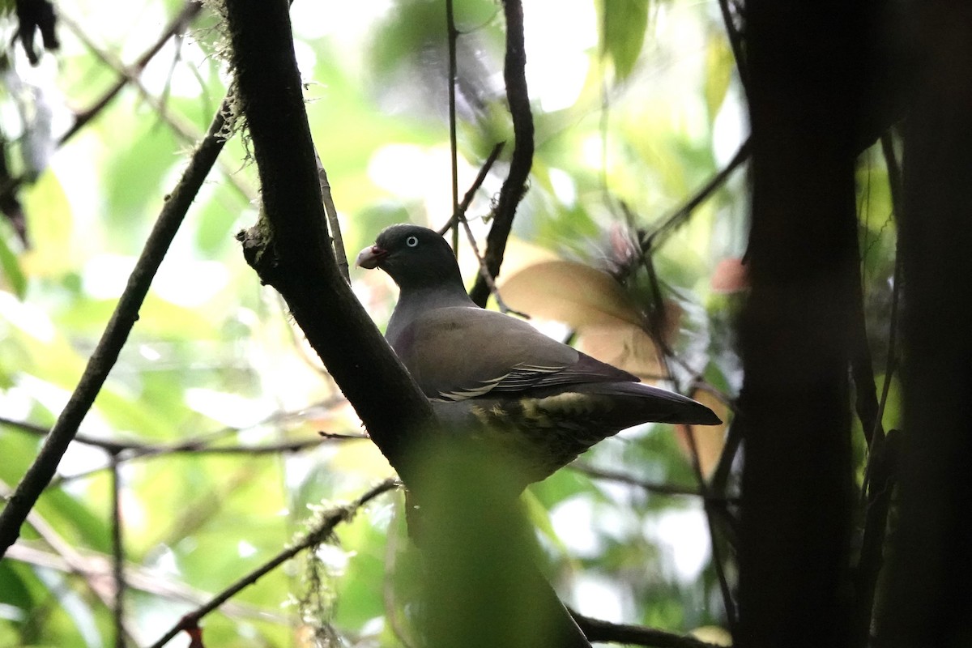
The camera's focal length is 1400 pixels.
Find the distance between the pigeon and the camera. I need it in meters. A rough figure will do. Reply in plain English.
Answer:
The camera is separated from the pigeon by 1.2 m.
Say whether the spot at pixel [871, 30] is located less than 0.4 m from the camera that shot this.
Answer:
no
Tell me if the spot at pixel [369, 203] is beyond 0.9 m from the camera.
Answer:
yes
